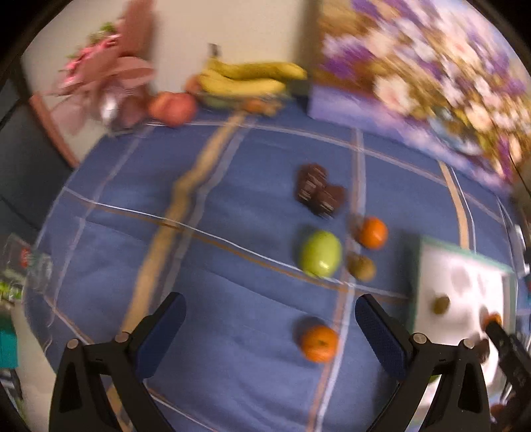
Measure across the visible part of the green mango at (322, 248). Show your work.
Real size ≈ 4.9 cm
Edges: (311, 277), (330, 232)
Size in pixels = sqrt((330 - 311)^2 + (277 - 232)^2) = 49 px
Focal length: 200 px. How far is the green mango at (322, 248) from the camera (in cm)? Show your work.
Depth = focal length * real size / size in pixels = 200 * 4.9 / 49 = 20.0 cm
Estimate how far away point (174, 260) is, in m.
0.22
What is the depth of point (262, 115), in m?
0.34
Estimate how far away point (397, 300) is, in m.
0.19
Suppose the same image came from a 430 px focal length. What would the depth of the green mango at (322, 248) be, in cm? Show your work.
Depth = focal length * real size / size in pixels = 430 * 4.9 / 49 = 43.0 cm
